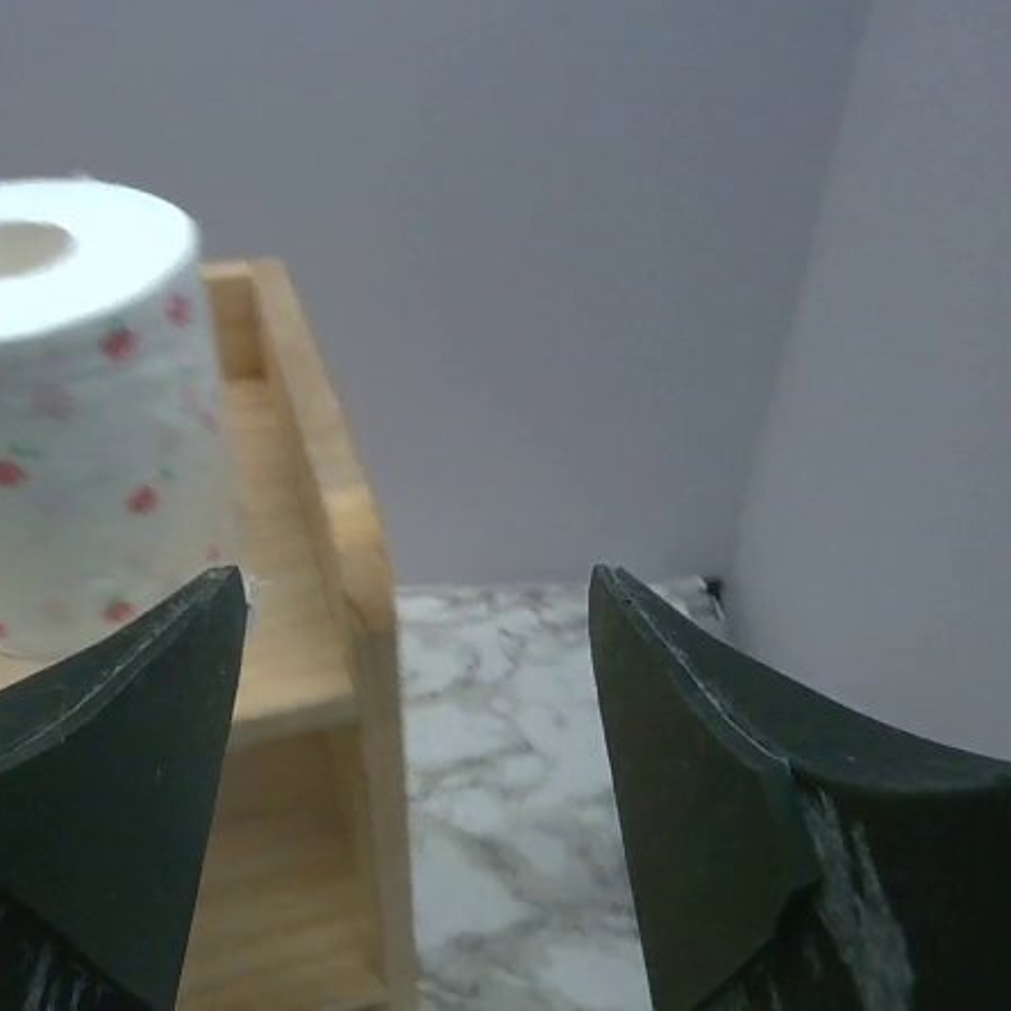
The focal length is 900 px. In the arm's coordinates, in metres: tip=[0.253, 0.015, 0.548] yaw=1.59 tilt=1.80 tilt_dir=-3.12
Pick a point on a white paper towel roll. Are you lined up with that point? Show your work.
White paper towel roll: at (12, 330)
Where the gripper would land, going straight down: (426, 931)
Error right in the picture ≈ -0.098 m
Error up in the picture ≈ 0.086 m
Picture right, in the arm's axes = (cos(yaw), sin(yaw)) = (cos(1.59), sin(1.59)) = (-0.019, 1.000)
Picture up, in the arm's axes = (-sin(yaw), cos(yaw)) = (-1.000, -0.019)
Move = error right × picture right + error up × picture up = -0.098 × (-0.019, 1.000) + 0.086 × (-1.000, -0.019) = (-0.084, -0.100) m
Target = tip + move = (0.253, 0.015) + (-0.084, -0.100) = (0.169, -0.085) m
Distance to move = √((-0.084)² + (-0.100)²) = 0.131 m
Lined up (within 0.02 m)? 0.131 ≥ 0.02, so no
